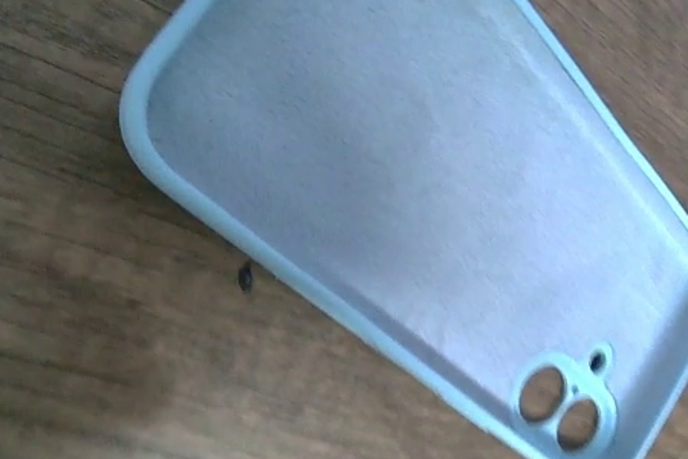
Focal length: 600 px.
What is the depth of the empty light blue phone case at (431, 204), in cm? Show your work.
Physical size ≈ 8.2 cm
Opposite edges: (343, 325), (554, 38)
Apparent size = √((554 − 343)² + (325 − 38)²) = 356 px
Depth = focal length × physical size ÷ apparent size = 600 × 8.2 ÷ 356 = 13.8 cm
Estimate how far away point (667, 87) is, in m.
0.162
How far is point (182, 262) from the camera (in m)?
0.113
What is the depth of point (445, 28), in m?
0.127
